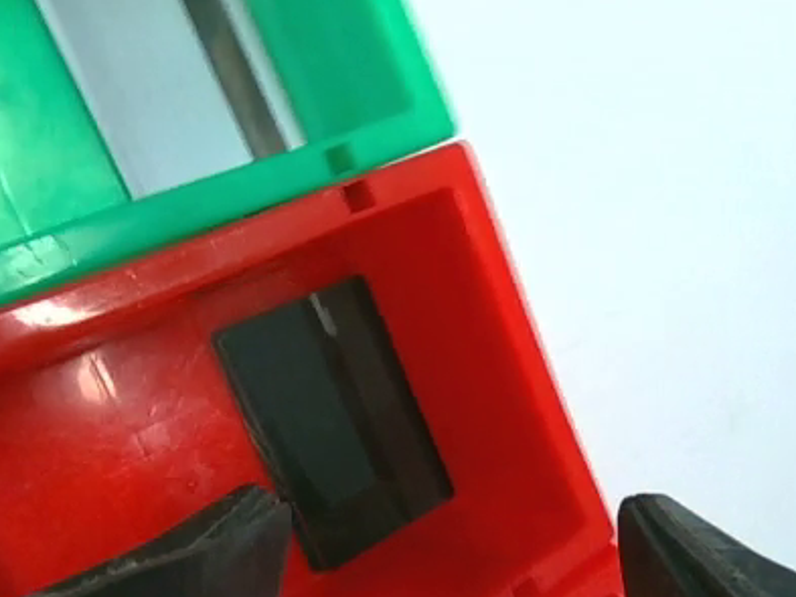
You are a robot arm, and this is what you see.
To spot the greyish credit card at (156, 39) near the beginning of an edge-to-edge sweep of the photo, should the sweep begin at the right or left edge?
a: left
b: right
a
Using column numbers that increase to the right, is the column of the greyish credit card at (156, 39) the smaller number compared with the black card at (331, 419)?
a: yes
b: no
a
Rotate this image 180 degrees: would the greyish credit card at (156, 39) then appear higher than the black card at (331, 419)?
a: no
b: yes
a
